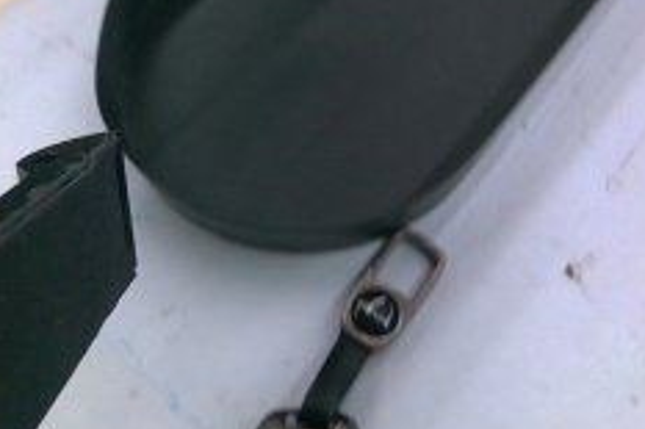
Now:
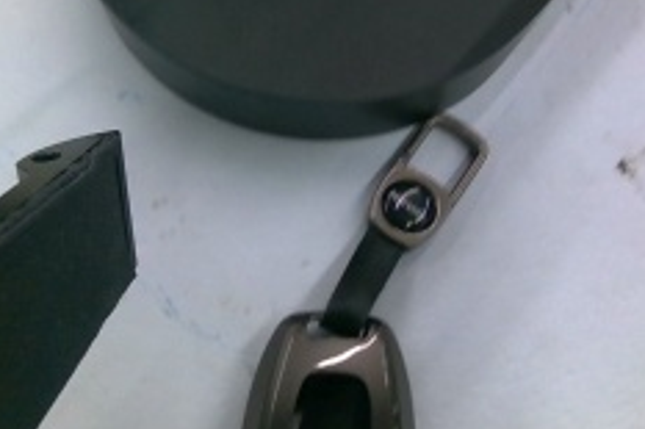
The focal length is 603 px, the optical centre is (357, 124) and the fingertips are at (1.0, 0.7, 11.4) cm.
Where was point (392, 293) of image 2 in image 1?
[361, 391]
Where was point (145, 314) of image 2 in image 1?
[153, 408]
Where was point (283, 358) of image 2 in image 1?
out of view
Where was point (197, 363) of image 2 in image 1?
out of view
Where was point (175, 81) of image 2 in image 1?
[180, 207]
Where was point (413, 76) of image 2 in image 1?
[383, 194]
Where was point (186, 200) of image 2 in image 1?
[188, 308]
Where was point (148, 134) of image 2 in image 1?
[158, 252]
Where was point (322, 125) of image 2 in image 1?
[303, 241]
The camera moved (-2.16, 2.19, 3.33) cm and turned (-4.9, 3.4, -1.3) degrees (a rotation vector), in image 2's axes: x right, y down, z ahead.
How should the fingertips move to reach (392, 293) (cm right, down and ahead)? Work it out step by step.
Match in image 1: (361, 391)
Lens distortion: small
Corrected for the turn = (361, 391) rotated by (4.9, -3.4, 1.3) degrees = (320, 331)
Parallax in x = 320 - 392 = -72 px
Pixels from centre = 320 - 357 = -37 px
Depth = (focal length * move right - pixels from centre * move ahead) / parallax = (603 * (-2.16) - (-37) * 3.33) / (-72) = (-1302.48 - (-123.21)) / (-72) = -1179.27 / (-72) = 16.4 cm
Right of the camera = (x - centre x) * depth / focal length = (392 - 357) * 16.4 / 603 = 1.0 cm
Down from the camera = (y - centre y) * depth / focal length = (293 - 124) * 16.4 / 603 = 4.6 cm
From the fingertips = (right, down, depth) - fingertips = (1.0, 4.6, 16.4) - (1.0, 0.7, 11.4) = (0.0, 3.9, 5.0) cm
If I closed now, would that point be between the fingertips? no
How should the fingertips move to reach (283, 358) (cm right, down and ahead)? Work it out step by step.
Match in image 1: out of view, so can't triangulate
Depth by eye: about 14.2 cm
Right of the camera = (x - centre x) * depth / focal length = (283 - 357) * 14.2 / 603 = -1.7 cm
Down from the camera = (y - centre y) * depth / focal length = (358 - 124) * 14.2 / 603 = 5.5 cm
From the fingertips = (right, down, depth) - fingertips = (-1.7, 5.5, 14.2) - (1.0, 0.7, 11.4) = (-2.7, 4.8, 2.8) cm
If I closed now, would that point be between the fingertips? no
